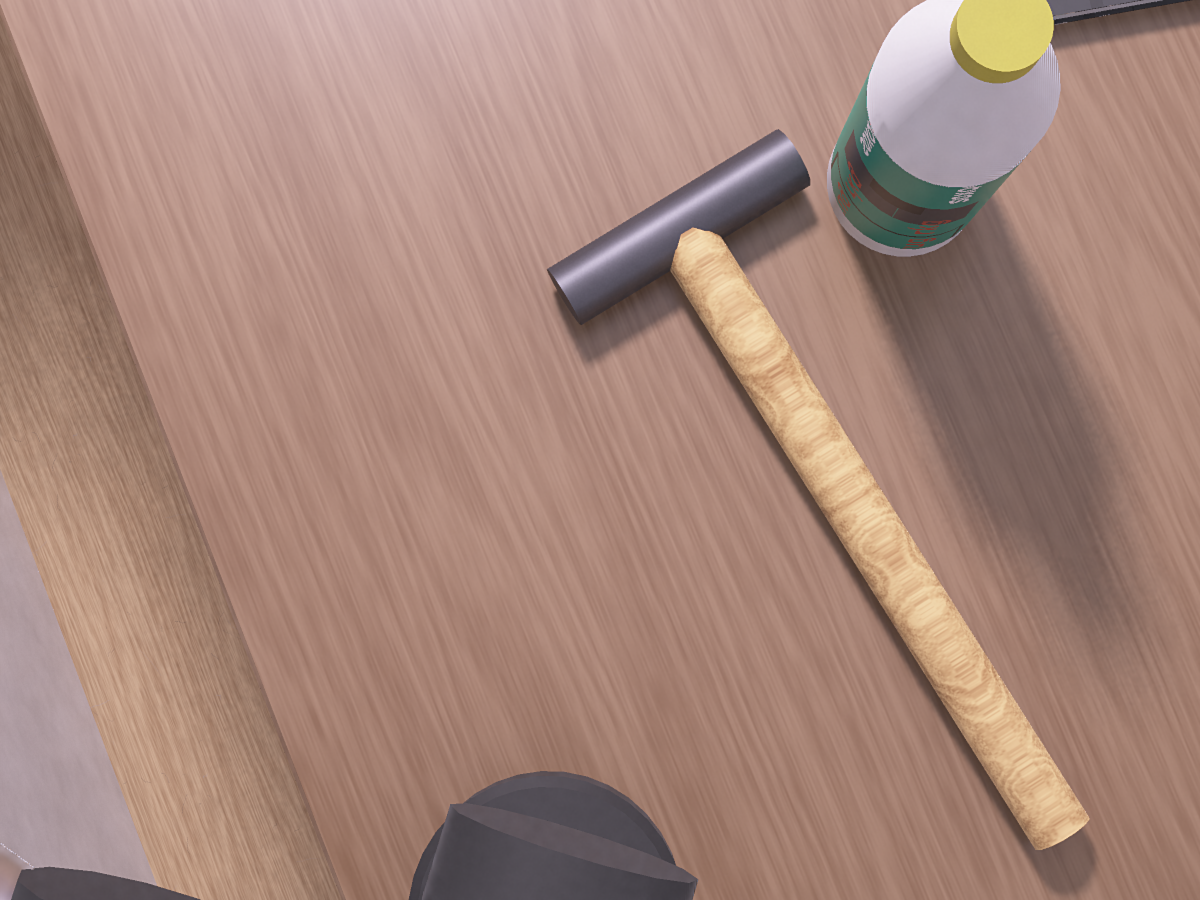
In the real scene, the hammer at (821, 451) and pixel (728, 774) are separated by 13.6 centimetres, point to point.
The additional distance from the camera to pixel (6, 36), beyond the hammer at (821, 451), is 81.9 centimetres.
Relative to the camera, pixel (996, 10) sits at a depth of 59.4 centimetres.
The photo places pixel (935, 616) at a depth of 75.3 centimetres.
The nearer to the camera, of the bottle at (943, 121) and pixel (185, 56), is the bottle at (943, 121).
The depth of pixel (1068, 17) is 80.2 centimetres.
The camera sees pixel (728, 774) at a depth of 77.2 centimetres.
